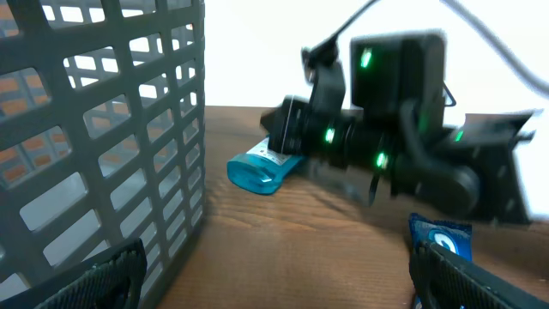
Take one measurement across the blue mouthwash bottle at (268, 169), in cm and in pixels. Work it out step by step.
Real span ~ 6.0 cm
Endpoints: (246, 152), (282, 181)
Span in pixels = sqrt((282 - 246)**2 + (181 - 152)**2) = 46 px
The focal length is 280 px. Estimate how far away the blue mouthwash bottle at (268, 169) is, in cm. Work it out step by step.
Depth = focal length * real span / span in pixels = 280 * 6.0 / 46 = 36.5 cm
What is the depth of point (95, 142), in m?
0.126
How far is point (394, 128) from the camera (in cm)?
23.0
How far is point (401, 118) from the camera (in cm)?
21.3
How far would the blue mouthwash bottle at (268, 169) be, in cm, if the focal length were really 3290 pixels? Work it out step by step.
Depth = focal length * real span / span in pixels = 3290 * 6.0 / 46 = 429.1 cm
